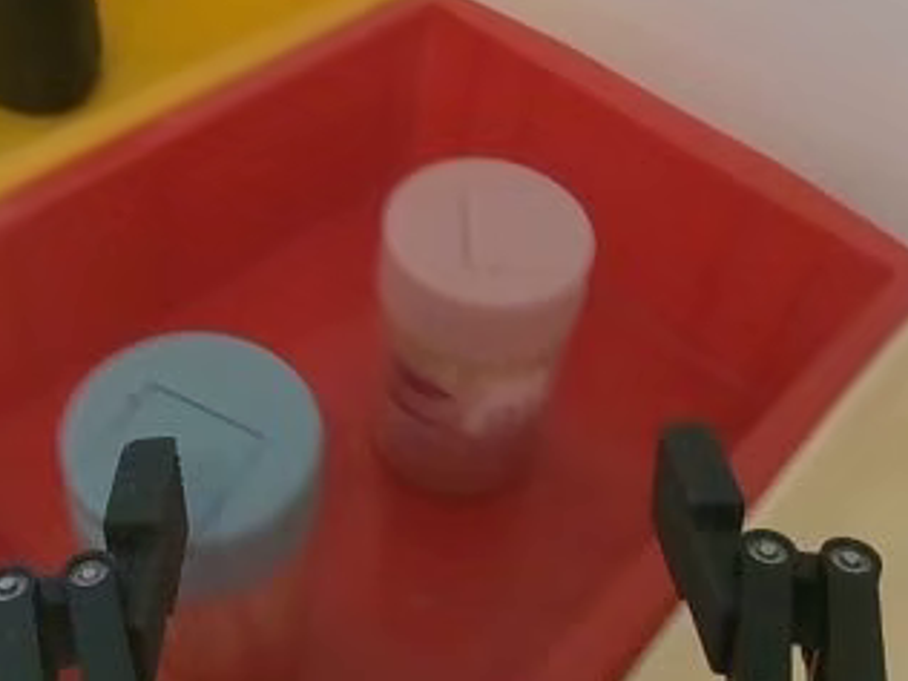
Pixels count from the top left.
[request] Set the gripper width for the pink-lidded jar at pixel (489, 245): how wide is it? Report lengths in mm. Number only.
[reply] 44
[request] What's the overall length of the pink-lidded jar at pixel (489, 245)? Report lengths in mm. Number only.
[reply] 89
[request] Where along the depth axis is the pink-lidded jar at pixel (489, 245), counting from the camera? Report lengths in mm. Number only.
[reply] 266
